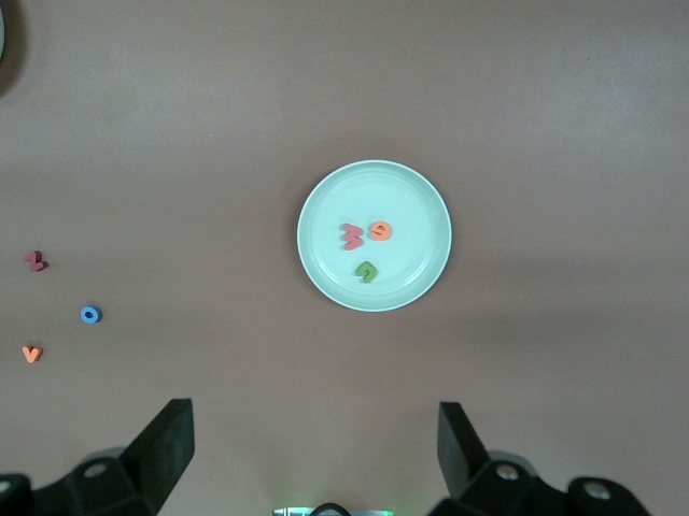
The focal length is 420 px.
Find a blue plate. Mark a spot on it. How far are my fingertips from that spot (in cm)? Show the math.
Where the fingertips would meet: pixel (319, 411), depth ~ 16.4 cm
Blue plate: pixel (381, 274), depth ~ 56.8 cm
Ahead = object depth - fingertip depth = 56.8 - 16.4 = 40.4 cm
Right of the fingertips ~ 5.8 cm
Down from the fingertips ~ -3.9 cm
Straight-line distance = sqrt(ahead**2 + right**2 + down**2) = sqrt(40.4**2 + 5.8**2 + (-3.9)**2) = 41.0 cm
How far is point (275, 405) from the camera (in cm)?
62.3
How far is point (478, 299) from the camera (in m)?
0.58
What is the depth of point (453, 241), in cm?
56.1
